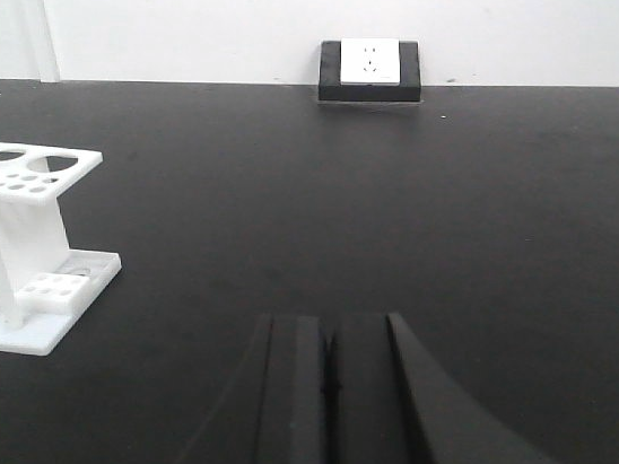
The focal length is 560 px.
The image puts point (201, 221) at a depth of 49 cm.
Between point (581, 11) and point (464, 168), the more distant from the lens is point (581, 11).
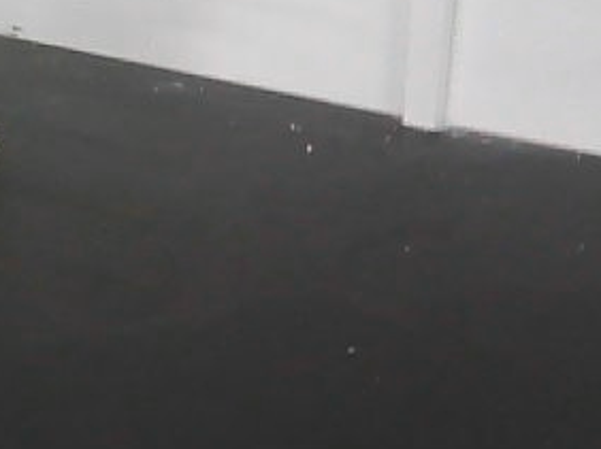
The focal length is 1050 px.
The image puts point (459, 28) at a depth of 69 cm.
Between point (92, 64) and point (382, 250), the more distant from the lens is point (92, 64).
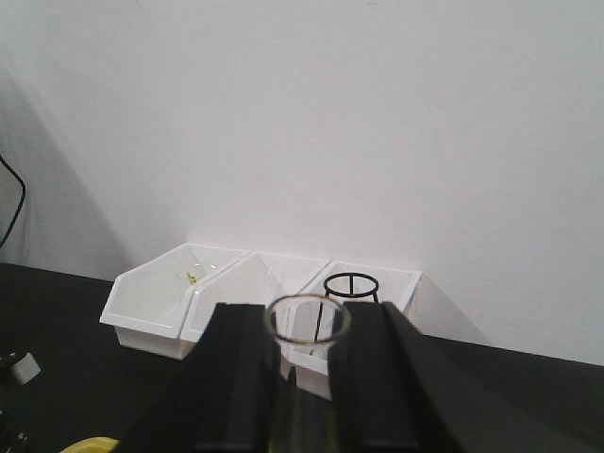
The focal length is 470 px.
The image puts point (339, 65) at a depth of 75 cm.
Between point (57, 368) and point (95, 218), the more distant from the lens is point (95, 218).
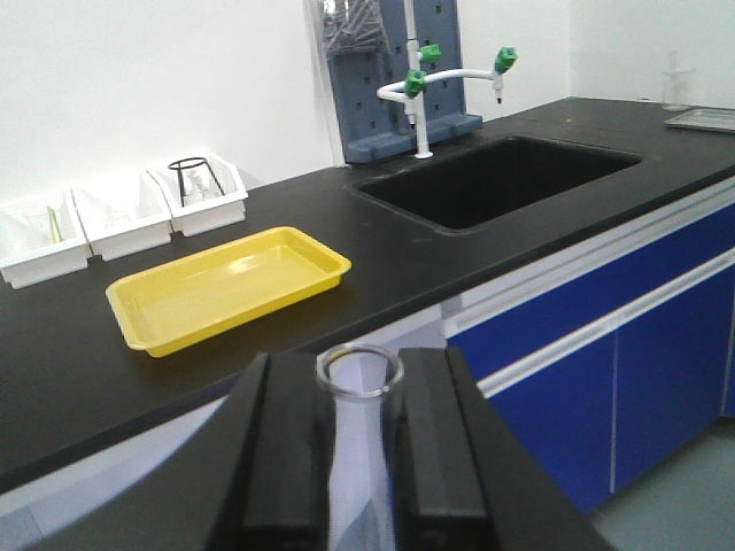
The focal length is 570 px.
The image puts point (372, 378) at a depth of 11 cm.
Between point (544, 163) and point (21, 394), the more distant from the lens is point (544, 163).
